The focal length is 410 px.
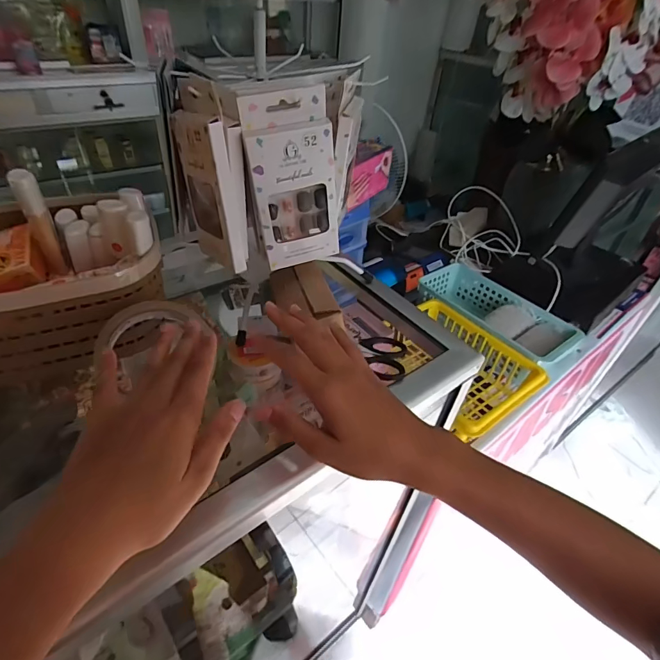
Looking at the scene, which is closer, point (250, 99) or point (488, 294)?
point (250, 99)

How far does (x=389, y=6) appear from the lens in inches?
78.24

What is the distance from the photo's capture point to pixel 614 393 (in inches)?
67.24

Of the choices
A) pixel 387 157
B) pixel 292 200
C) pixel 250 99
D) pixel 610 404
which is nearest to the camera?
pixel 250 99

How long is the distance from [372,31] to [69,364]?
2.22m

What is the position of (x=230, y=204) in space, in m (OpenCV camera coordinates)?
(-0.080, -0.101, 0.333)

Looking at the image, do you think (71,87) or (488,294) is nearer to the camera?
(488,294)

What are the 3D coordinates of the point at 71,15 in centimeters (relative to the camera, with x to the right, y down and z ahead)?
(-88.8, -107.9, 142.0)

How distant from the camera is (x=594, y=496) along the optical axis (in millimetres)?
1441

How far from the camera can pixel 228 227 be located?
13.29 inches

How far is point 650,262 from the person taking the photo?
0.99m

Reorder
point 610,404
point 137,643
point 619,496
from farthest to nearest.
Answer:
point 610,404 → point 619,496 → point 137,643

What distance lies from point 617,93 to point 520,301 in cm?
47.4

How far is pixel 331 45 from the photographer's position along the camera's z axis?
6.439 ft

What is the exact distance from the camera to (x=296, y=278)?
1.349 ft

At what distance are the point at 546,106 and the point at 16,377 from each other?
1059 mm

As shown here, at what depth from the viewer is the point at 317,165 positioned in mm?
335

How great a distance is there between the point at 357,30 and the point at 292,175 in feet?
6.70

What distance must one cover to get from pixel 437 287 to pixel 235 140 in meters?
0.68

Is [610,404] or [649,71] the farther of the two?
[610,404]

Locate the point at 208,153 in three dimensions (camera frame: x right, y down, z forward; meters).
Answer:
(-0.090, -0.131, 0.308)

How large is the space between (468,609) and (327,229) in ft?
3.53

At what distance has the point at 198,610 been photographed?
1.07 meters
